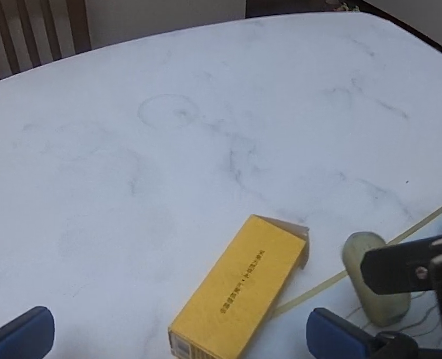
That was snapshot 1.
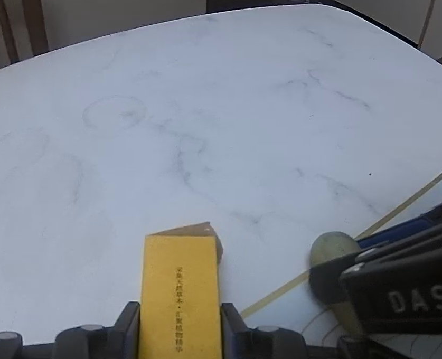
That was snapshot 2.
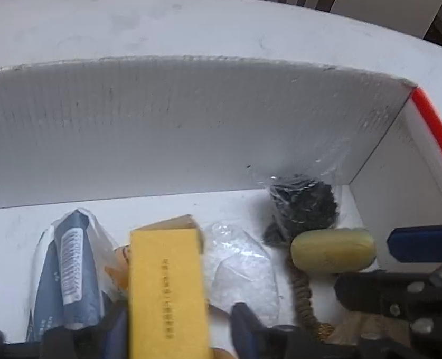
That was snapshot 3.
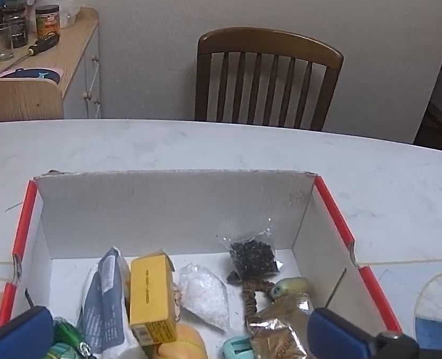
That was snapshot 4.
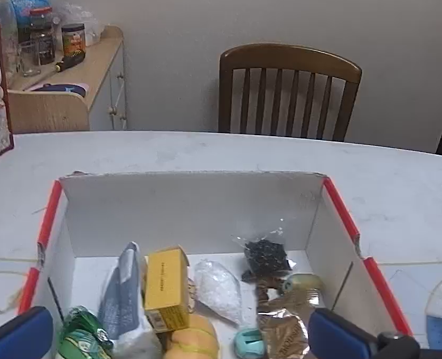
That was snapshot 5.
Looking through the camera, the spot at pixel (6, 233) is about 0.437 metres away.
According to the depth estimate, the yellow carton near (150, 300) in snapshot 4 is 0.281 metres from the camera.
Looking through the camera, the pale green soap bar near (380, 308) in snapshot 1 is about 0.173 metres away.
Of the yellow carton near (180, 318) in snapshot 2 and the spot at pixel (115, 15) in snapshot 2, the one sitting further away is the spot at pixel (115, 15) in snapshot 2.
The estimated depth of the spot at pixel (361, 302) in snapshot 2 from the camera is 0.102 metres.
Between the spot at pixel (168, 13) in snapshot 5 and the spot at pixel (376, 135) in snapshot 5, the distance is 0.888 metres.
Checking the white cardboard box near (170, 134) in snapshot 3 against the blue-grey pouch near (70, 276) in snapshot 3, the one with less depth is the blue-grey pouch.
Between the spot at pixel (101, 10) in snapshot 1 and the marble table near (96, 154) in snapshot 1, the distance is 0.854 metres.
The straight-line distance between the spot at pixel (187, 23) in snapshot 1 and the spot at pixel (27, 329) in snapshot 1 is 1.139 metres.
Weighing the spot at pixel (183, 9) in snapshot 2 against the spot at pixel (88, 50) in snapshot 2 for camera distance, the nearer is the spot at pixel (88, 50) in snapshot 2.
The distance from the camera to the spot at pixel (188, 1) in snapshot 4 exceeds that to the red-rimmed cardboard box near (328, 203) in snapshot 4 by 0.753 metres.
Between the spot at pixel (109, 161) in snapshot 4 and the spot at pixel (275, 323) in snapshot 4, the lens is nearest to the spot at pixel (275, 323) in snapshot 4.
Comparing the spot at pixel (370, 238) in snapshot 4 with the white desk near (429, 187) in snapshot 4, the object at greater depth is the white desk near (429, 187) in snapshot 4.
